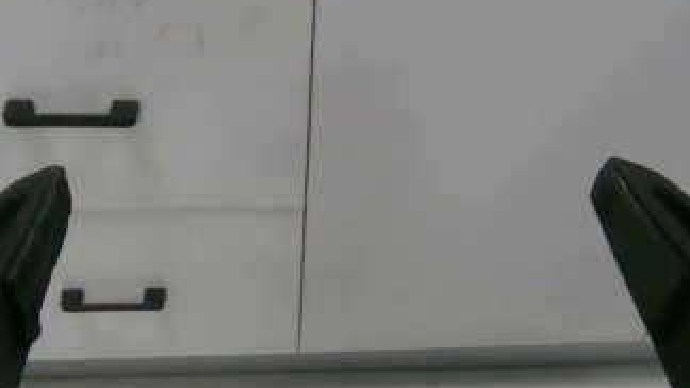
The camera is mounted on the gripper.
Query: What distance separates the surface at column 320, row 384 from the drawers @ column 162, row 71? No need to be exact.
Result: about 18 inches
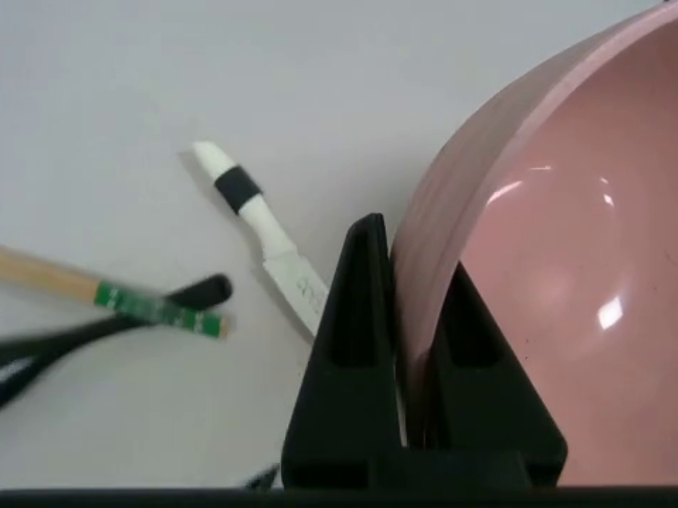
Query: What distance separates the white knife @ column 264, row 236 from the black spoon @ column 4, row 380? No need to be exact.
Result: about 6 inches
